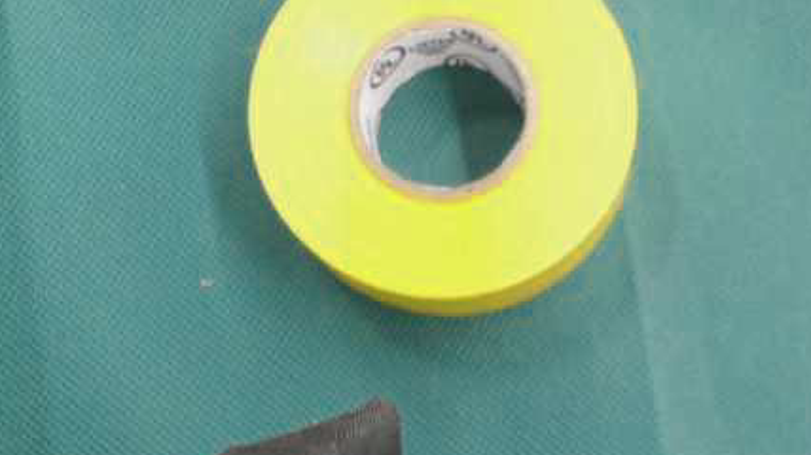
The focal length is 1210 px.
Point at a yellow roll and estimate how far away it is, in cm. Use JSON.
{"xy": [393, 8], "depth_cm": 23.2}
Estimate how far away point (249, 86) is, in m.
0.25
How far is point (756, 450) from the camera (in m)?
0.24
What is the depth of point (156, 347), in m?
0.24
